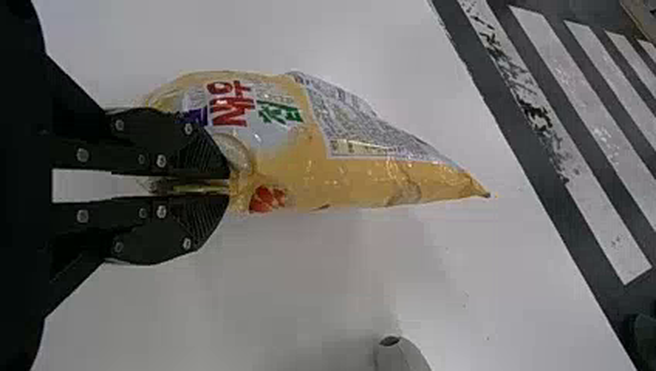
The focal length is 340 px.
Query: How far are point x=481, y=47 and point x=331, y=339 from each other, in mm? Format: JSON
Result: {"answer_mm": 2535}
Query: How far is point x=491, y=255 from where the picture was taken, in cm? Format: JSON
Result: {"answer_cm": 39.7}
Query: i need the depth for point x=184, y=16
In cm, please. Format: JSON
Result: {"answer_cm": 35.9}
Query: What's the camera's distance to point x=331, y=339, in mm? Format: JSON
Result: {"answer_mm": 276}
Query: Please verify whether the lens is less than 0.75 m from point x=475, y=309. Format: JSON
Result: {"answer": true}
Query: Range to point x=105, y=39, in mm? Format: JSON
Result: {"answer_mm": 308}
